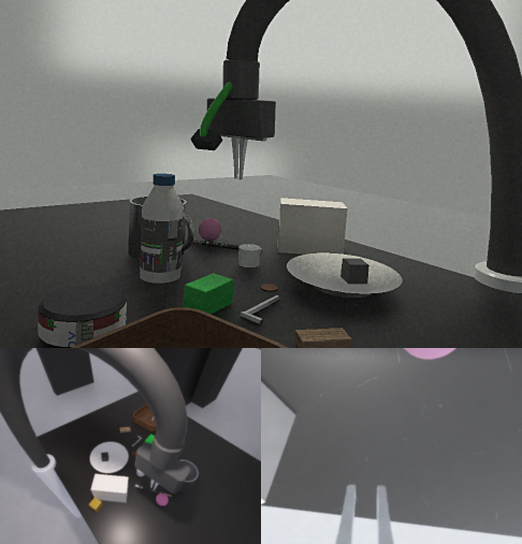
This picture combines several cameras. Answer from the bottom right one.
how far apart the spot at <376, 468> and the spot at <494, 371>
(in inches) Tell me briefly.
The straight-line distance between the spot at <376, 468> and the spot at <494, 371> is 5.4in.
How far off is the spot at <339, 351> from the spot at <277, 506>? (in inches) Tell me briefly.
The vector from the spot at <277, 506> to the spot at <339, 351> has a length of 8.2in.
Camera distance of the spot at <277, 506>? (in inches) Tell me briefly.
From where the picture was taken, the spot at <277, 506> is about 12.0in away.
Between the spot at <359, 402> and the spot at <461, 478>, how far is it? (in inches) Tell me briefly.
The spot at <461, 478> and the spot at <359, 402> are 5.5in apart.
